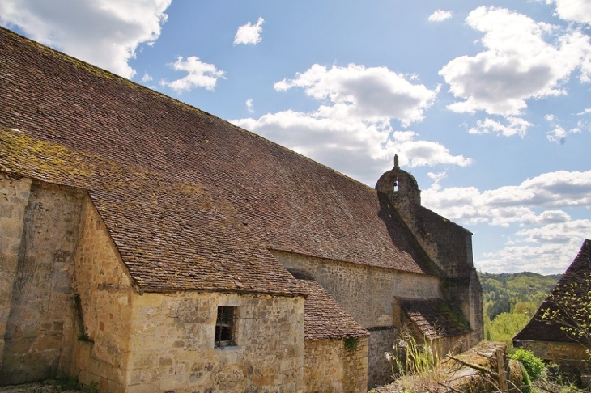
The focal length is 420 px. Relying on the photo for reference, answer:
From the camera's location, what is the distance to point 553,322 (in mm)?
17000

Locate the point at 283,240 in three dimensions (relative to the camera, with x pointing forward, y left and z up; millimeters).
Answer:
(11930, 334, -1256)

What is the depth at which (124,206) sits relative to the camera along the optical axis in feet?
27.1

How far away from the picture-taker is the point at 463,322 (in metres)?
19.7

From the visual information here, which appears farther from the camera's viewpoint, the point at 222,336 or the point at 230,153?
the point at 230,153

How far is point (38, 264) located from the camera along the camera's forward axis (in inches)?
312

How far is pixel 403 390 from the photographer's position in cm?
785

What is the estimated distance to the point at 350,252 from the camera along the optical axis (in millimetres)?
14508

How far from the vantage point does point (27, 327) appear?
24.9ft

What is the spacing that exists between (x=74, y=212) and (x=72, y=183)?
695mm

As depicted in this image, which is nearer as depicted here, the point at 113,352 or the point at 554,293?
the point at 113,352

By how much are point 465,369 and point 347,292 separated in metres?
4.76

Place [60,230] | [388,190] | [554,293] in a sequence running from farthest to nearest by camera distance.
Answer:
[388,190] → [554,293] → [60,230]

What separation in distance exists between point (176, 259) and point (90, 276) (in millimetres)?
1736

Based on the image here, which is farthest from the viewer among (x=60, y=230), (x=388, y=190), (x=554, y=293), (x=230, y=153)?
(x=388, y=190)

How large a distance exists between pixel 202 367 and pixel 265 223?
508cm

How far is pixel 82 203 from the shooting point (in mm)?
8531

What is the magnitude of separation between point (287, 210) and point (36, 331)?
7.70 metres

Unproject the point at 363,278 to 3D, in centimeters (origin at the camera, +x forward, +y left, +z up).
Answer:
(1509, -246, -296)

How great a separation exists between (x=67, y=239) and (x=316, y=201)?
30.4 ft

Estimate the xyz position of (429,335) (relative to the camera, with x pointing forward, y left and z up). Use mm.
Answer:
(15531, -4965, -5175)

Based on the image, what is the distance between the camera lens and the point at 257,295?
8445 millimetres

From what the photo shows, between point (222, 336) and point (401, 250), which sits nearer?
point (222, 336)
